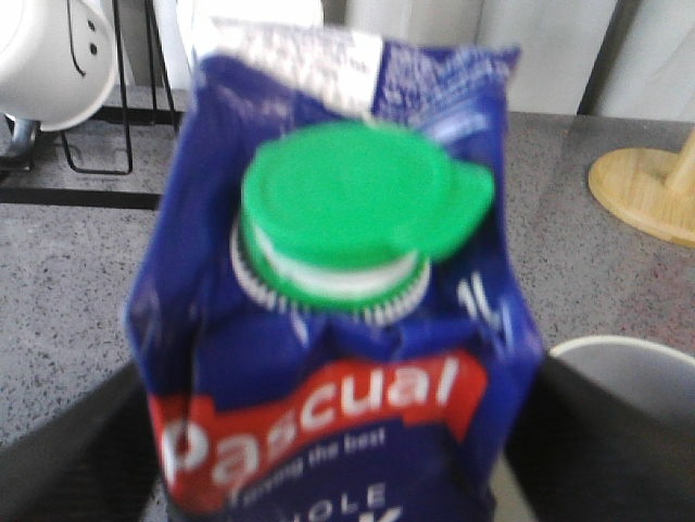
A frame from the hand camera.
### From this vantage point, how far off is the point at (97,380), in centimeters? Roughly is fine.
27

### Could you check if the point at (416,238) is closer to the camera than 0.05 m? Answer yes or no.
no

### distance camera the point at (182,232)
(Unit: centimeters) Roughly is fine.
7

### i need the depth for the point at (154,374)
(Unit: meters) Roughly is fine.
0.07

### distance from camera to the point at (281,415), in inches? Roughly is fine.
3

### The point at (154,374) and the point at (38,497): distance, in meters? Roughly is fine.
0.02

